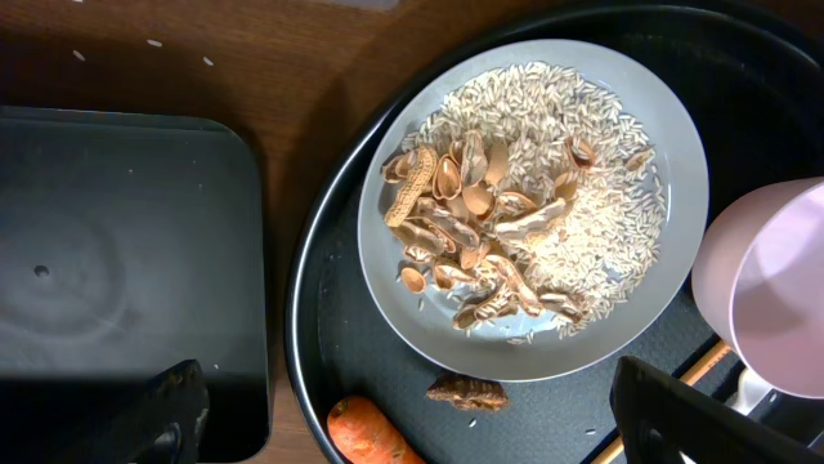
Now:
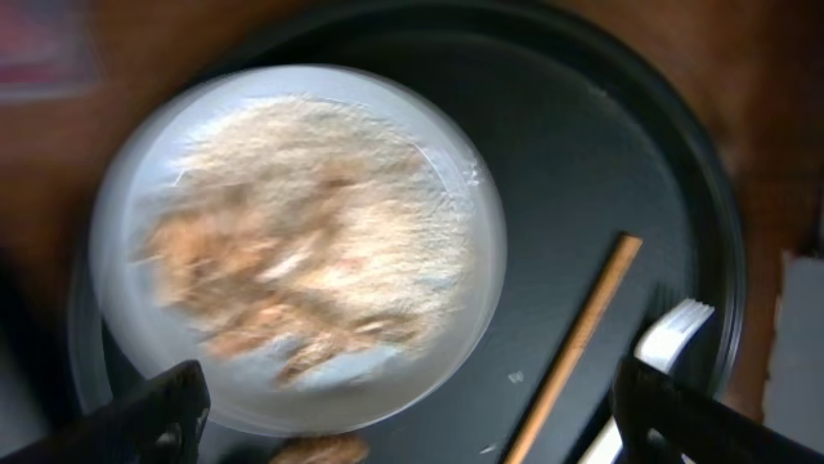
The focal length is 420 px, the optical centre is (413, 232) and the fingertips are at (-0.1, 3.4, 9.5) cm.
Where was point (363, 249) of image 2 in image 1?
[578, 226]
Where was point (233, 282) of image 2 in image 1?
[465, 223]
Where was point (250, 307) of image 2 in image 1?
[469, 249]
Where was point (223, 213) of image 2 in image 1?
[476, 158]
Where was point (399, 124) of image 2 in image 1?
[644, 123]
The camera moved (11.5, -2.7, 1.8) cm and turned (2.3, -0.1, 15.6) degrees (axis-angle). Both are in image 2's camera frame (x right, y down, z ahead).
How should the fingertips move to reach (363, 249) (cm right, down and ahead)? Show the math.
In image 1: (578, 226)
Lens distortion: small
Corrected for the turn = (578, 226) rotated by (-2.3, 0.1, -15.6) degrees = (573, 198)
Shift in x = 573 - 363 = 210 px
Pixels from centre = 573 - 413 = 160 px
Depth = (focal length · move right - pixels from centre · move ahead) / shift = (420 · 11.5 - 160 · 1.8) / 210 = (4830 - 288) / 210 = 4542 / 210 = 21.6 cm
Right of the camera = (x - centre x) · depth / focal length = (363 - 413) · 21.6 / 420 = -2.6 cm
Down from the camera = (y - centre y) · depth / focal length = (249 - 232) · 21.6 / 420 = 0.9 cm
Offset = (right, down, depth) - fingertips = (-2.6, 0.9, 21.6) - (-0.1, 3.4, 9.5) = (-2.5, -2.5, 12.1) cm
Is that point where the fingertips would close? no
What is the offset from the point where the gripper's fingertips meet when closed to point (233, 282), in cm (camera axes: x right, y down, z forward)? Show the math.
In image 1: (465, 223)
Lens distortion: small
Corrected for the turn = (465, 223) rotated by (-2.3, 0.1, -15.6) degrees = (464, 226)
Shift in x = 464 - 233 = 231 px
Pixels from centre = 464 - 413 = 51 px
Depth = (focal length · move right - pixels from centre · move ahead) / shift = (420 · 11.5 - 51 · 1.8) / 231 = (4830 - 91.8) / 231 = 4738.2 / 231 = 20.5 cm
Right of the camera = (x - centre x) · depth / focal length = (233 - 413) · 20.5 / 420 = -8.8 cm
Down from the camera = (y - centre y) · depth / focal length = (282 - 232) · 20.5 / 420 = 2.4 cm
Offset = (right, down, depth) - fingertips = (-8.8, 2.4, 20.5) - (-0.1, 3.4, 9.5) = (-8.7, -1.0, 11.0) cm
Is that point where the fingertips would close? no
